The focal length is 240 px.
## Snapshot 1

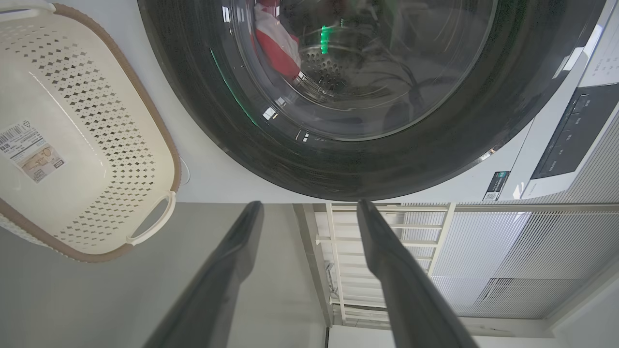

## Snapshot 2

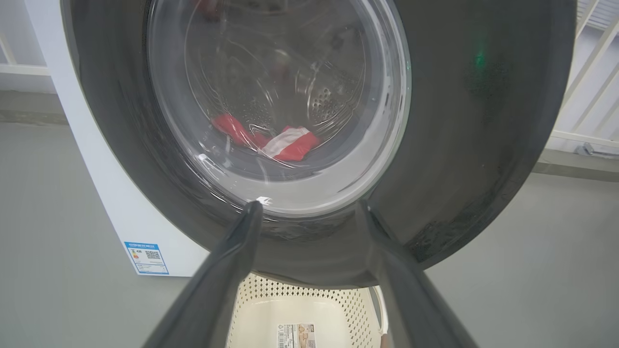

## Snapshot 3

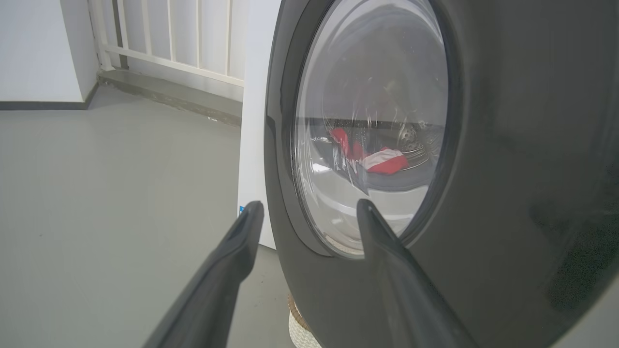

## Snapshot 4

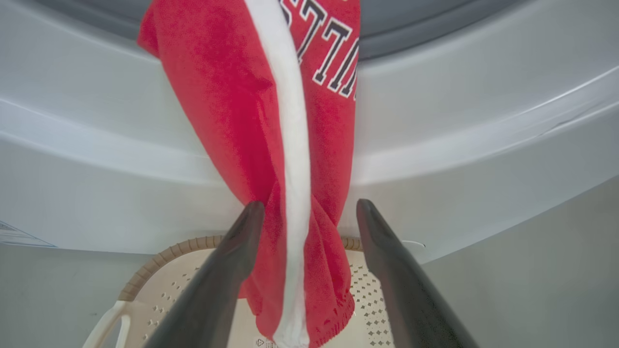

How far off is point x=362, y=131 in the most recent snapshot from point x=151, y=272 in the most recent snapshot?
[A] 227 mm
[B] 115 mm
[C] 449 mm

[A] 227 mm

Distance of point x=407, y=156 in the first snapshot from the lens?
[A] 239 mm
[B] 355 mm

[B] 355 mm

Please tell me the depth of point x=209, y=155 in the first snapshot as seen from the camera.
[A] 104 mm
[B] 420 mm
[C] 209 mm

[B] 420 mm

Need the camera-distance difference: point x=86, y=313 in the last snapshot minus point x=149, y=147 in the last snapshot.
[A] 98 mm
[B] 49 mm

[A] 98 mm

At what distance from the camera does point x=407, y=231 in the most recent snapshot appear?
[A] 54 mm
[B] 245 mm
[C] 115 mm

[B] 245 mm

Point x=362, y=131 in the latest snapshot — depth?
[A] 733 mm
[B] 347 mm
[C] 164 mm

[C] 164 mm

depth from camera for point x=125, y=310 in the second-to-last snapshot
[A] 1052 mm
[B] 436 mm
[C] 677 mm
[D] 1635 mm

[B] 436 mm

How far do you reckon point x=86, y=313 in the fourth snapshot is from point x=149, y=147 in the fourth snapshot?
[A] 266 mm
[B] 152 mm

[A] 266 mm

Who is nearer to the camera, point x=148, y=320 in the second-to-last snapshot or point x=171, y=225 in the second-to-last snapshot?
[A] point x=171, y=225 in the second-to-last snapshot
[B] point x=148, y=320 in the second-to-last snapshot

[B] point x=148, y=320 in the second-to-last snapshot

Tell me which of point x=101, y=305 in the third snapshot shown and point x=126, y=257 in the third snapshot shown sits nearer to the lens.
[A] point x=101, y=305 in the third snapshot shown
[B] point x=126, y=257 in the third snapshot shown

[A] point x=101, y=305 in the third snapshot shown

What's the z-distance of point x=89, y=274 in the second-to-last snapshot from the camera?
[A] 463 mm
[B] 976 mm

[A] 463 mm

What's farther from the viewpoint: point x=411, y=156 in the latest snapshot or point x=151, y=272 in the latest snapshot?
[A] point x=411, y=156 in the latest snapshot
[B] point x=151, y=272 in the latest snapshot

[B] point x=151, y=272 in the latest snapshot

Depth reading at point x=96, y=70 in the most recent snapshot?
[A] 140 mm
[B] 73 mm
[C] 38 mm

[A] 140 mm

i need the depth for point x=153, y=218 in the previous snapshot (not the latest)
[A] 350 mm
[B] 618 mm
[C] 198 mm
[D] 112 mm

[B] 618 mm

